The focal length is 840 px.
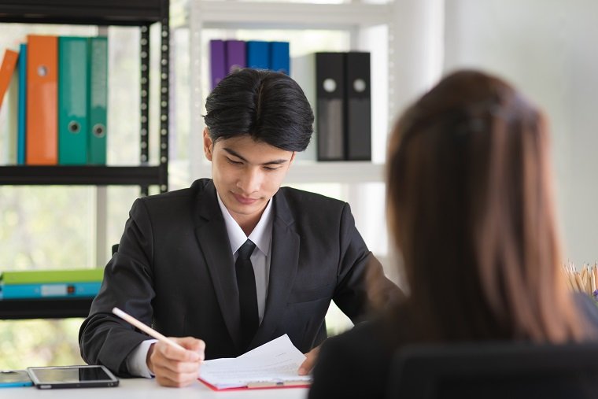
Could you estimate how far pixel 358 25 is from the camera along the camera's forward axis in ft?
10.3

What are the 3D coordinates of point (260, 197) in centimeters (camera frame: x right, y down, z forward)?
(-8, 0, 181)

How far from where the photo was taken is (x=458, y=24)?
2.92 meters

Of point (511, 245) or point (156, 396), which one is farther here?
point (156, 396)

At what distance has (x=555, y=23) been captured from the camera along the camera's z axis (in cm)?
247

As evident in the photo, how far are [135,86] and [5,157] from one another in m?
0.71

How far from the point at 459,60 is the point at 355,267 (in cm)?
121

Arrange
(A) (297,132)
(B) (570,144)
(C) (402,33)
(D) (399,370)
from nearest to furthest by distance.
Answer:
(D) (399,370)
(A) (297,132)
(B) (570,144)
(C) (402,33)

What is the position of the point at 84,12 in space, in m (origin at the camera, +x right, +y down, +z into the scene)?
(-0.62, -0.54, 2.44)

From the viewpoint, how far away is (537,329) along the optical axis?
0.72 metres

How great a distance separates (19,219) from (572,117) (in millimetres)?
1932

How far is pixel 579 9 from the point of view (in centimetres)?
234

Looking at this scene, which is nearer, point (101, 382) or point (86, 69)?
point (101, 382)

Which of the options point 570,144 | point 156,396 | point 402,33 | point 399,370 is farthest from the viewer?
point 402,33

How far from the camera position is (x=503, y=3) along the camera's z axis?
275 cm

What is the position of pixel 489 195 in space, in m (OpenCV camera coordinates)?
(0.16, 0.00, 0.69)

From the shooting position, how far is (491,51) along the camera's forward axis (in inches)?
111

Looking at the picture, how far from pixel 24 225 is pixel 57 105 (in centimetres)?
78

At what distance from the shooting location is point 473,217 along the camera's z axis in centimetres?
69

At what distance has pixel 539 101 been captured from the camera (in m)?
2.53

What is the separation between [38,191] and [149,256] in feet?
4.57

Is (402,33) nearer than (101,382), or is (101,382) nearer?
(101,382)

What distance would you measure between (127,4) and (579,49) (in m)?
1.30
